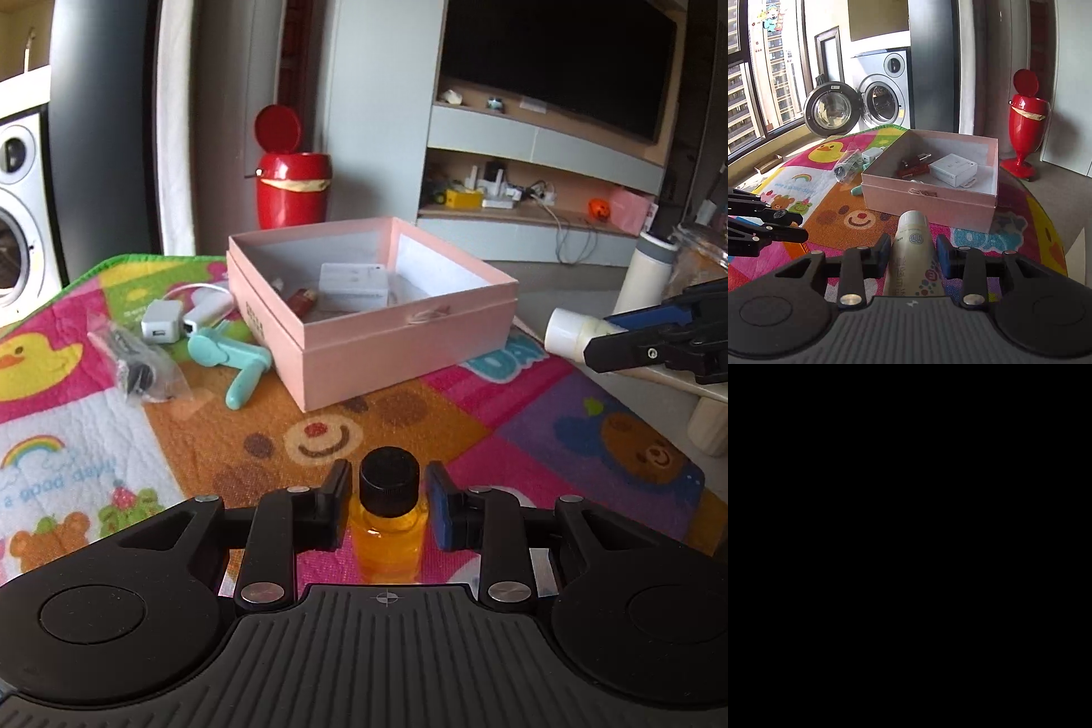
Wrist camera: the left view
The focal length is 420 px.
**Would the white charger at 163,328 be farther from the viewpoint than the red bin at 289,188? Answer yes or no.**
no

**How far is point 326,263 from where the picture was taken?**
0.454 meters or so.

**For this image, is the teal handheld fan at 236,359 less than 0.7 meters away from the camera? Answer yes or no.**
yes

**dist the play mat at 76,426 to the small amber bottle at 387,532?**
approx 0.254 meters

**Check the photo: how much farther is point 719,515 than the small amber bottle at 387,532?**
About 0.088 meters.

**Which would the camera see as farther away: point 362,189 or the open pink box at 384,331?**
I think point 362,189.

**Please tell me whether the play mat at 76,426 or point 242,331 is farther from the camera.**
Probably point 242,331.

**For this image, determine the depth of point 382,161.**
Point 382,161 sits about 1.638 meters away.

